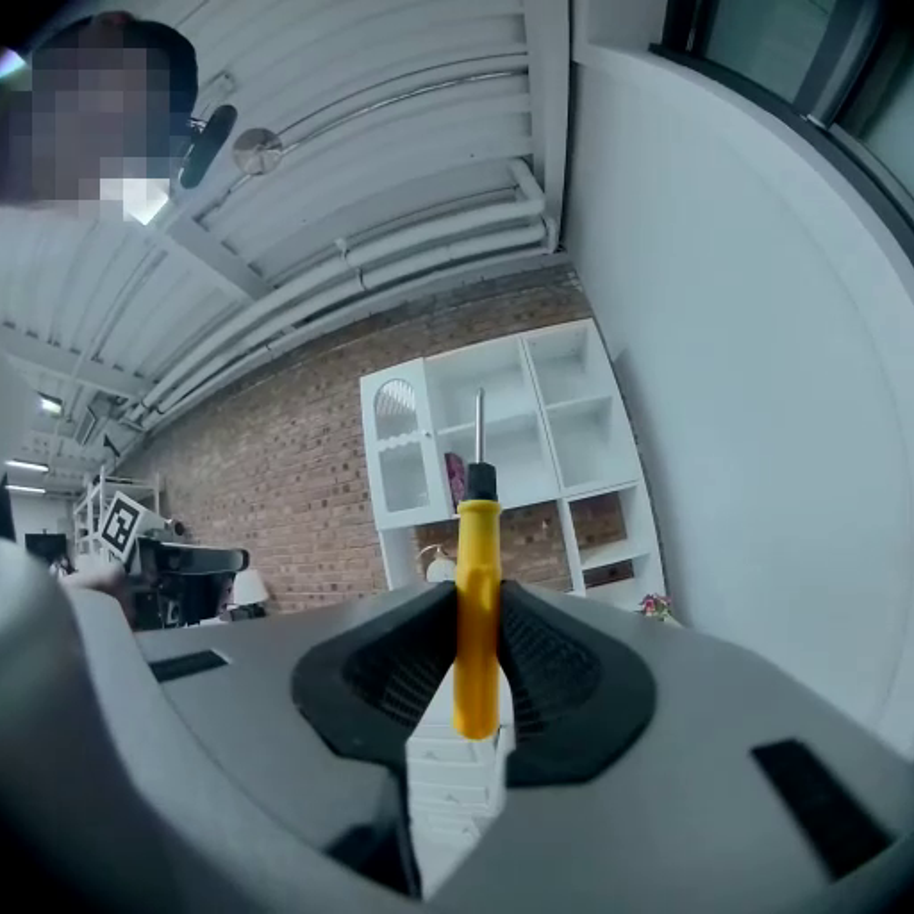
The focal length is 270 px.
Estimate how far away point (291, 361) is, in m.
1.609
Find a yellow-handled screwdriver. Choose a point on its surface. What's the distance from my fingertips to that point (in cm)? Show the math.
Where the fingertips would meet: at (471, 579), depth: about 10.7 cm
Yellow-handled screwdriver: at (479, 543), depth: about 11.0 cm
Forward = object depth - fingertip depth = 11.0 - 10.7 = 0.3 cm
Right of the fingertips: about 0.3 cm
Down from the fingertips: about -1.5 cm
Distance = sqrt(forward^2 + right^2 + down^2) = sqrt(0.3^2 + 0.3^2 + (-1.5)^2) = 1.6 cm
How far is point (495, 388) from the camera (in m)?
1.271
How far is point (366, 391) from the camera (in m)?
1.089
